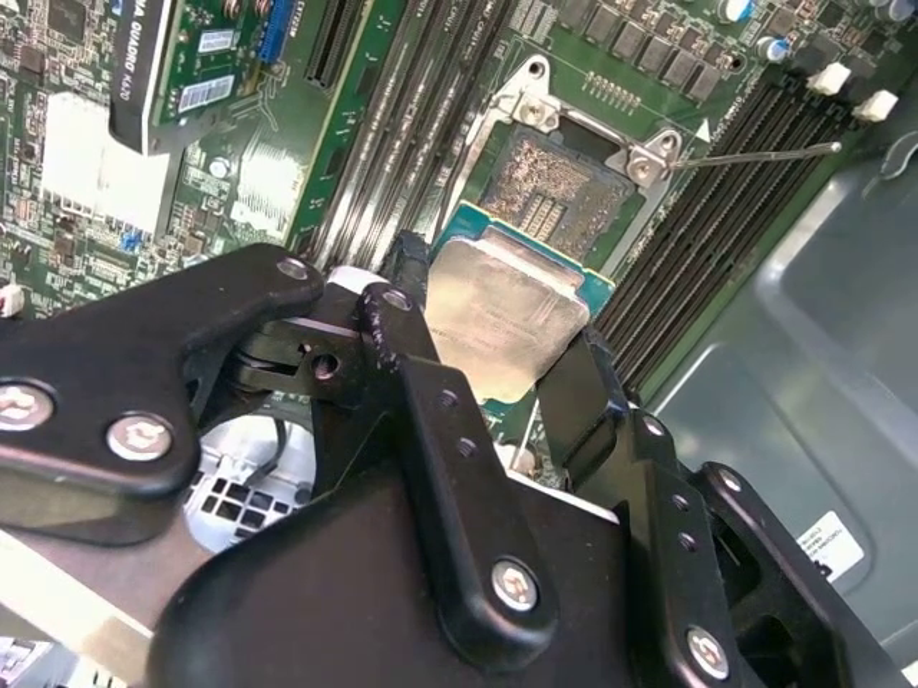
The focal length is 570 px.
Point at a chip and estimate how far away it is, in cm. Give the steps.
Pixel: (72, 27)
Edge pixels: (48, 21), (85, 21)
Apparent span = 85 - 48 = 37 px
Actual span ≈ 1.3 cm
Distance from the camera = focal length × actual span / apparent span = 570 × 1.3 / 37 = 20.0 cm
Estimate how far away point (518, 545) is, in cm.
6.6
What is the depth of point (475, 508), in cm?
6.8
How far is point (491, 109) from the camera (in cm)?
20.4
